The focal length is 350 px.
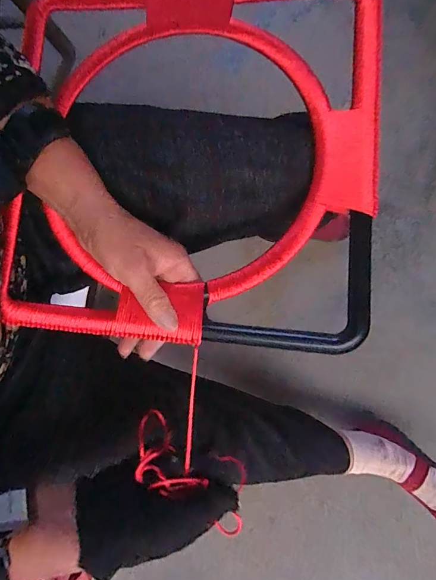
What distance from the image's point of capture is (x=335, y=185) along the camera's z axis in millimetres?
300

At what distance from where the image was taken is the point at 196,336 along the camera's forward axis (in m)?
0.305

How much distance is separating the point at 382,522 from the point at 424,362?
33.5 cm

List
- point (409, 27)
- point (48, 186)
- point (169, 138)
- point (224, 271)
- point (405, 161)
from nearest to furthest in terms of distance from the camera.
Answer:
point (48, 186), point (169, 138), point (224, 271), point (405, 161), point (409, 27)

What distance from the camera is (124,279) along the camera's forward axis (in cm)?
27.5

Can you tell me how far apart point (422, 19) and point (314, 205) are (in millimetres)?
1129

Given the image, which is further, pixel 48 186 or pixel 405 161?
pixel 405 161

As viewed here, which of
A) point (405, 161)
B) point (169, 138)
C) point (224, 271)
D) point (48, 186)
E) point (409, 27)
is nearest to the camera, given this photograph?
point (48, 186)

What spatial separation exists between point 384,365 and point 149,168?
0.742 metres

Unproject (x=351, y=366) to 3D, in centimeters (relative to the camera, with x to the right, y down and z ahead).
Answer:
(28.0, 15.2, 85.3)

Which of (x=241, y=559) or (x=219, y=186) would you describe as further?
(x=241, y=559)

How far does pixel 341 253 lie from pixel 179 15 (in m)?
0.639

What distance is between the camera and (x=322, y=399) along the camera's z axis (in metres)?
0.849

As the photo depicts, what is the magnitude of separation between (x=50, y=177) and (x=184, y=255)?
0.131 metres

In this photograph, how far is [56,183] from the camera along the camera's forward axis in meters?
0.269

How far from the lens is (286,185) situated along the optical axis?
31.2 centimetres

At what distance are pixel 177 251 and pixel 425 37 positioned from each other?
117.8 cm

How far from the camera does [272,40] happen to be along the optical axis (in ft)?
1.017

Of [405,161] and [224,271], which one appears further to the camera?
[405,161]

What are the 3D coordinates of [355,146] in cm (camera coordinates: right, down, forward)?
(11.1, -12.4, 30.0)

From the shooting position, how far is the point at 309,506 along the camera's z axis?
0.835m

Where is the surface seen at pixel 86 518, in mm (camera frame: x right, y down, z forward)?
(-111, 181, 300)

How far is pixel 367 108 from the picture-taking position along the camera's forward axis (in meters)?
0.299
